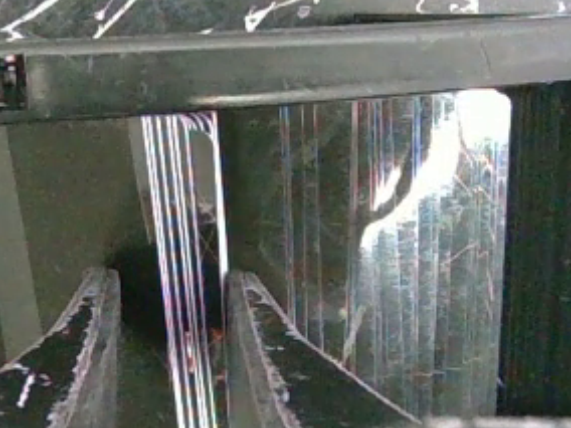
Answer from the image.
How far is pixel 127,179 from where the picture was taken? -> 15.2 centimetres from the camera.
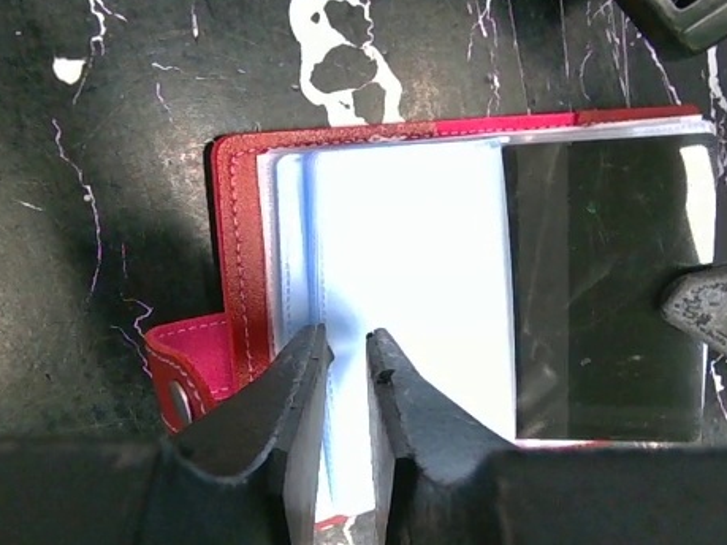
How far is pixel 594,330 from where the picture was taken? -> 17.1 centimetres from the camera.
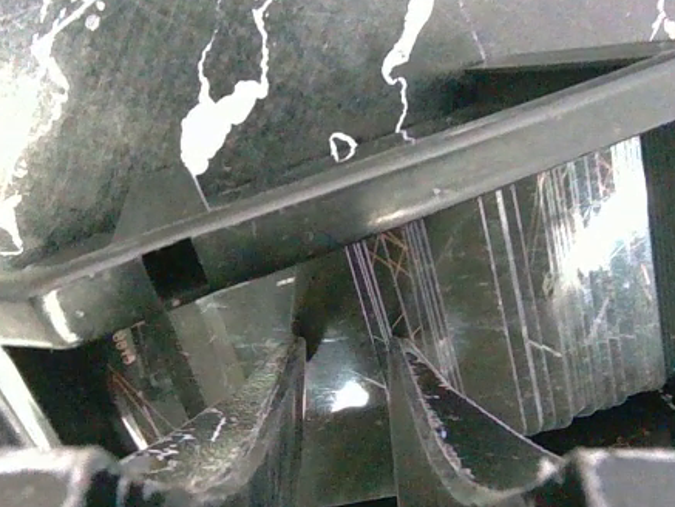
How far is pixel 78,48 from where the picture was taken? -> 14.0 centimetres from the camera.
